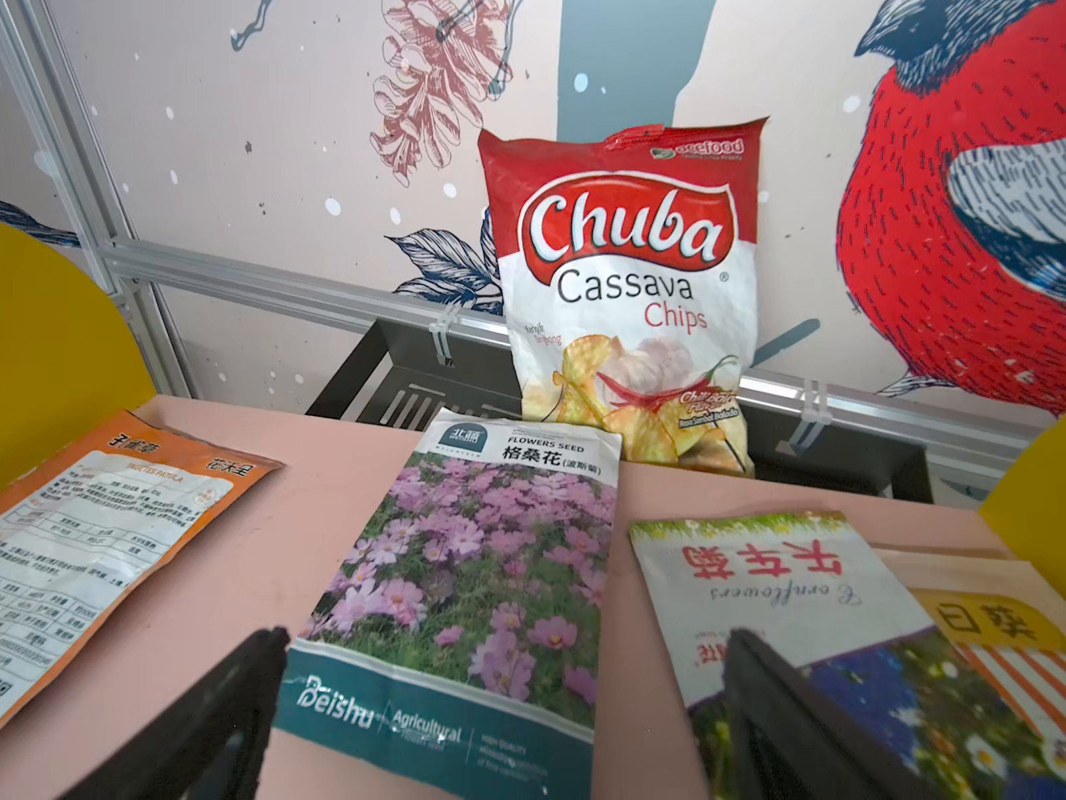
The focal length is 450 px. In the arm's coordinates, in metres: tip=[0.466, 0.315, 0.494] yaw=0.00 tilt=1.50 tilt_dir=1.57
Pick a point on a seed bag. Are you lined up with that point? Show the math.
Seed bag: pixel (444, 657)
Spot straight below the gripper: (485, 799)
Error right in the picture ≈ -0.016 m
Error up in the picture ≈ 0.036 m
Picture right, in the arm's axes = (cos(yaw), sin(yaw)) = (cos(0.00), sin(0.00)) = (1.000, 0.000)
Picture up, in the arm's axes = (-sin(yaw), cos(yaw)) = (0.000, 1.000)
Move = error right × picture right + error up × picture up = -0.016 × (1.000, 0.000) + 0.036 × (0.000, 1.000) = (-0.016, 0.036) m
Target = tip + move = (0.466, 0.315) + (-0.016, 0.036) = (0.450, 0.351) m
Length of the move = √((-0.016)² + 0.036²) = 0.039 m
Lined up (within 0.02 m)? 0.039 ≥ 0.02, so no
